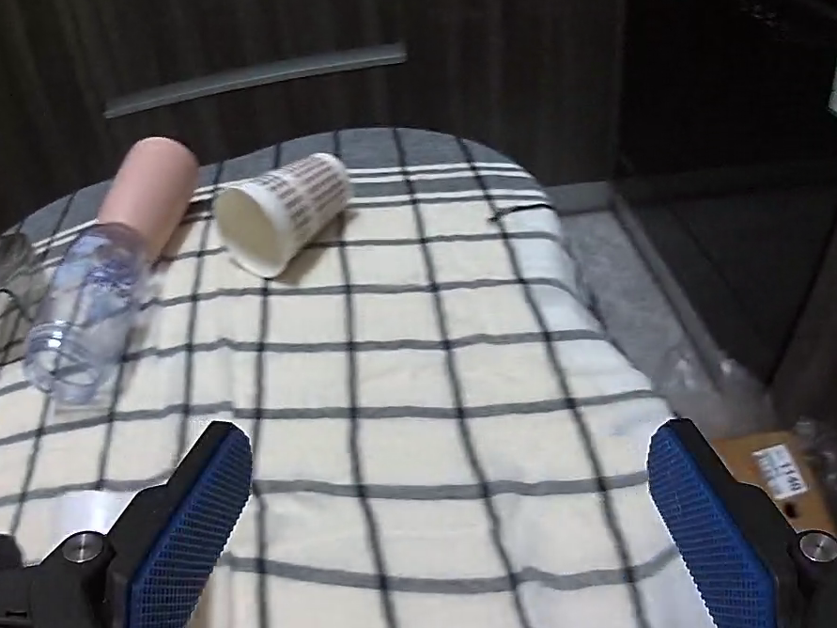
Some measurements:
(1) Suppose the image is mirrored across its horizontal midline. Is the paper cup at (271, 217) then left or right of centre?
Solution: Left
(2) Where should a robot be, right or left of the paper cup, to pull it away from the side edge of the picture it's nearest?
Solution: Right
